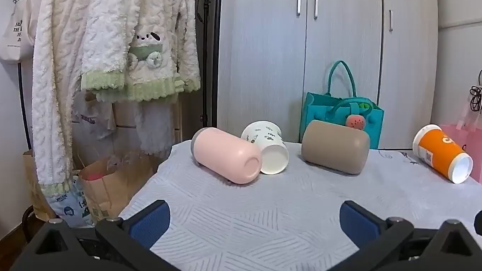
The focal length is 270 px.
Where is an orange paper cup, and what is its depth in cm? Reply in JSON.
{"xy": [433, 146], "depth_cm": 45.5}
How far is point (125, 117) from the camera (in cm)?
119.8
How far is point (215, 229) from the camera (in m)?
0.270
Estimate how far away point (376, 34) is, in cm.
100.7
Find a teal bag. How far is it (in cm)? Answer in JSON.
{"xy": [324, 108], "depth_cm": 88.3}
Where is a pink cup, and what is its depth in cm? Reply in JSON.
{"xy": [235, 159], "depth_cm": 35.7}
